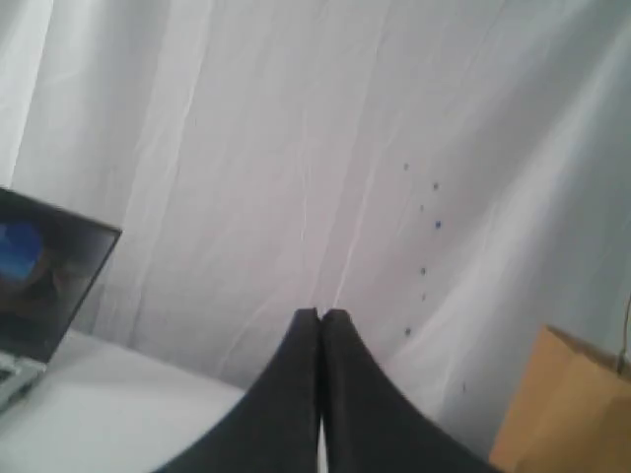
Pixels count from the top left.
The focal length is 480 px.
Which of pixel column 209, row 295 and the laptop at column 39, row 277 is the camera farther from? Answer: pixel column 209, row 295
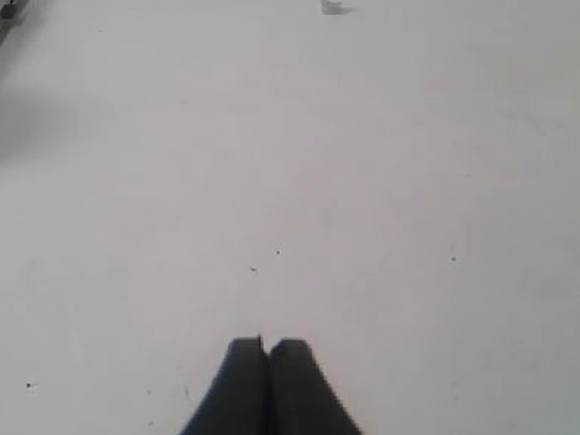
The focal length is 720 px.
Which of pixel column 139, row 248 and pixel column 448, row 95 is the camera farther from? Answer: pixel column 448, row 95
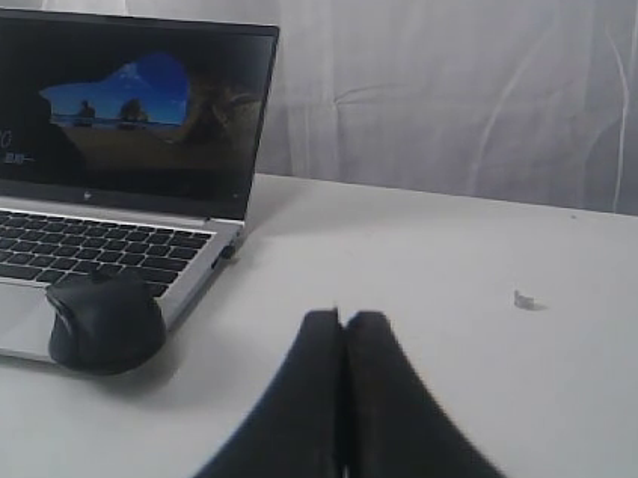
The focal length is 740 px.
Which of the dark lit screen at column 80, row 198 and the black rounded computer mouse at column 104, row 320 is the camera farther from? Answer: the dark lit screen
